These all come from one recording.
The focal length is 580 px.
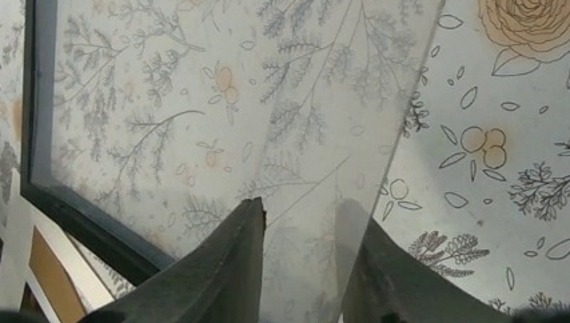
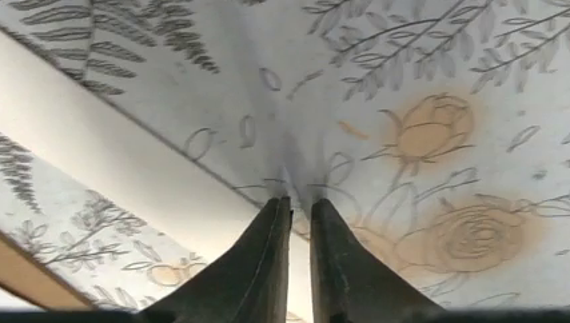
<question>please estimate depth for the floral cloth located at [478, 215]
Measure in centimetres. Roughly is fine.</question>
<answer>15</answer>
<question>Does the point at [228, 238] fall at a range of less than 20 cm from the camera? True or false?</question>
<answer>True</answer>
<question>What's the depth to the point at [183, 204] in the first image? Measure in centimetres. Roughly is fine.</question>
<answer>32</answer>
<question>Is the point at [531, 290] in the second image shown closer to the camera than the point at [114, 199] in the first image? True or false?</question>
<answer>True</answer>
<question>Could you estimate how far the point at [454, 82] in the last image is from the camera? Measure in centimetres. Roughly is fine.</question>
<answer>13</answer>
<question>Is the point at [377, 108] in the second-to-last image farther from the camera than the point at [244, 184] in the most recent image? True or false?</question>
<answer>True</answer>
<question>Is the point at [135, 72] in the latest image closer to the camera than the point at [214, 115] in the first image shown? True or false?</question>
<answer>True</answer>
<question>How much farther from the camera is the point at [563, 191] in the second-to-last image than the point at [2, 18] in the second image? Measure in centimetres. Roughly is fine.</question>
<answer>6</answer>
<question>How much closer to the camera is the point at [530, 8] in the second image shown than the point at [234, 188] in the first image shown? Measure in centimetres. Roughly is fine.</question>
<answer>18</answer>
